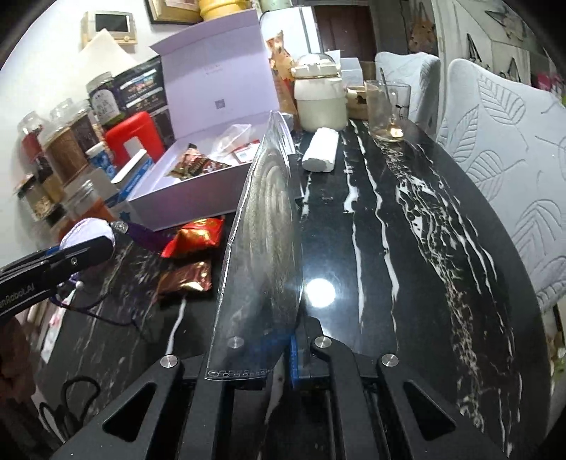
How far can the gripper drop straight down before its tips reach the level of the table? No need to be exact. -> 4 centimetres
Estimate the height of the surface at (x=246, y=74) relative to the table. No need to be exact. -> 15 centimetres
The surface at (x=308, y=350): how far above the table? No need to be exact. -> 7 centimetres
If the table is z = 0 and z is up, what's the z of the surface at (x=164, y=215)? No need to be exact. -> 2 centimetres
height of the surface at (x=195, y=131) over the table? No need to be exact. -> 6 centimetres
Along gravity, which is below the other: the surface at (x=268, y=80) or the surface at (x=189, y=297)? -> The surface at (x=189, y=297)
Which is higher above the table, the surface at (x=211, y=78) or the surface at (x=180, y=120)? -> The surface at (x=211, y=78)
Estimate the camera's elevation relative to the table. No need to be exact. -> 15 centimetres
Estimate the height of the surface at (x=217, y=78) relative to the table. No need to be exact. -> 15 centimetres
